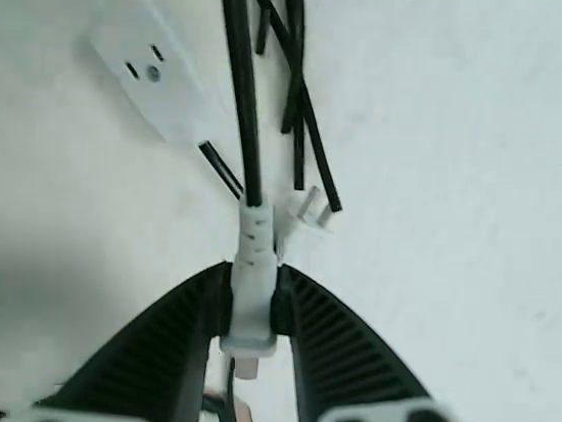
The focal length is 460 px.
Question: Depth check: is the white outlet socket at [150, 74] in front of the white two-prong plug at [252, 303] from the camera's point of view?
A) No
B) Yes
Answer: A

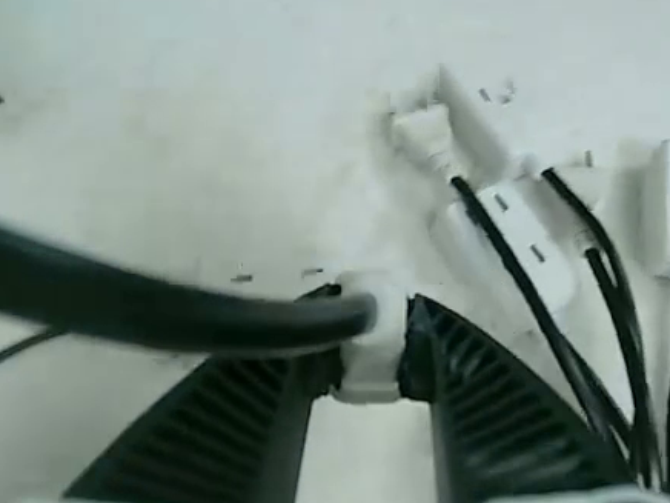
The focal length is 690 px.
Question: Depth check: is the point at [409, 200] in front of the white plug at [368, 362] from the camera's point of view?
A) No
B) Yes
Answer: A

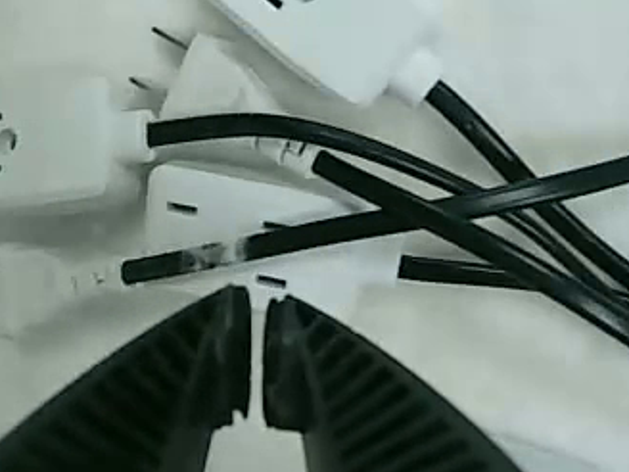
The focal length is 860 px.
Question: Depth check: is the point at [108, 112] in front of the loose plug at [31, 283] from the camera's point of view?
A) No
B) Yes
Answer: B

